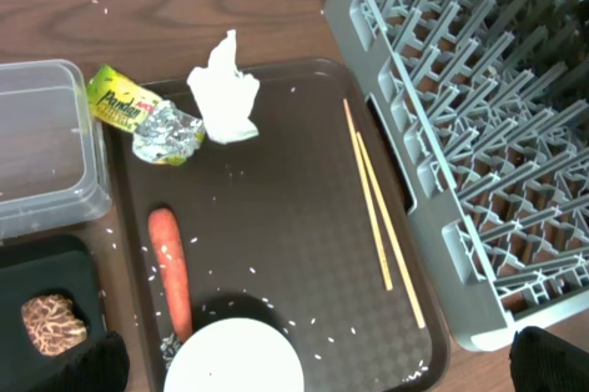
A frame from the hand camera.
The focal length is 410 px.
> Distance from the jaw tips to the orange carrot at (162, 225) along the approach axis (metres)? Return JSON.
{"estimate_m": 0.280}
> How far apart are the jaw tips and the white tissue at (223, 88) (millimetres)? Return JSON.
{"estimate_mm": 411}
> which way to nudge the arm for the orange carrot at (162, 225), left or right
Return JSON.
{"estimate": "left"}
